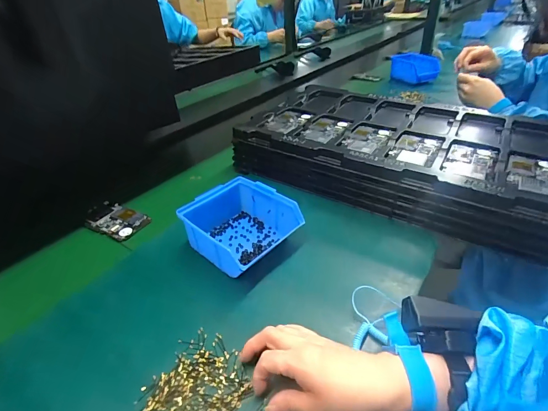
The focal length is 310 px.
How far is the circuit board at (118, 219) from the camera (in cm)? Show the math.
Edges: (89, 210), (139, 230)
Real size ~ 9.3 cm
Apparent size = sqrt((139 - 89)**2 + (230 - 210)**2) = 54 px
Distance = focal length * real size / apparent size = 310 * 9.3 / 54 = 53.4 cm
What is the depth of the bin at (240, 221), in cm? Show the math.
Edges: (197, 252), (275, 189)
Real size ~ 14.5 cm
Apparent size = sqrt((275 - 197)**2 + (252 - 189)**2) = 100 px
Distance = focal length * real size / apparent size = 310 * 14.5 / 100 = 45.0 cm
